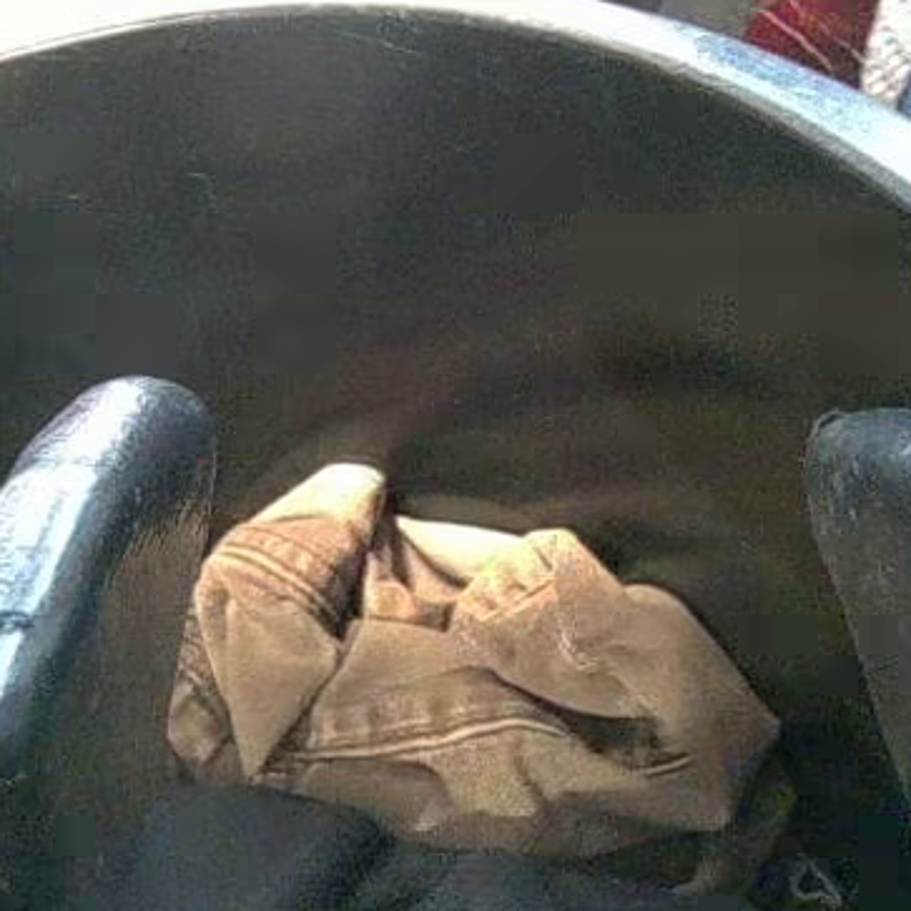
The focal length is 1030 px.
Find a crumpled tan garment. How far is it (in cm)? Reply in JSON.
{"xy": [468, 686], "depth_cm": 23.0}
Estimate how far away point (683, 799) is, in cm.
20.9
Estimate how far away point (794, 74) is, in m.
0.13
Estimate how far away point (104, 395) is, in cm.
9.3
